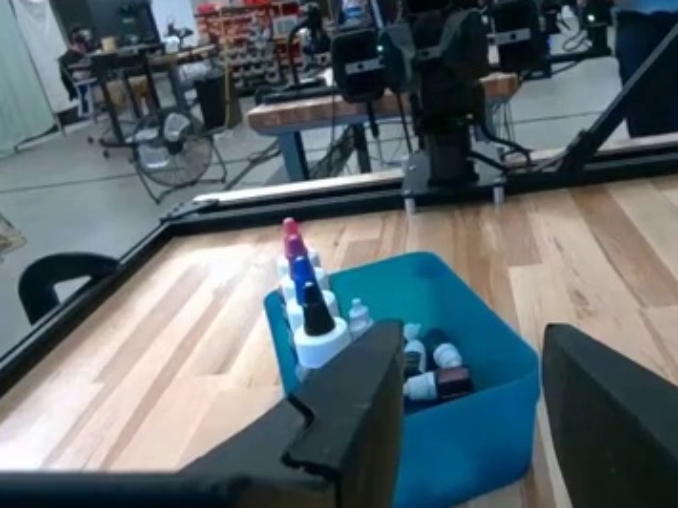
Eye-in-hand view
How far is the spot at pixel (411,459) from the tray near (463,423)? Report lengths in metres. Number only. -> 0.030
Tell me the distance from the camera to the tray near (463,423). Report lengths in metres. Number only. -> 0.295
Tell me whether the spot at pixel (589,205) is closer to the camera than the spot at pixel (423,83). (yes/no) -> no
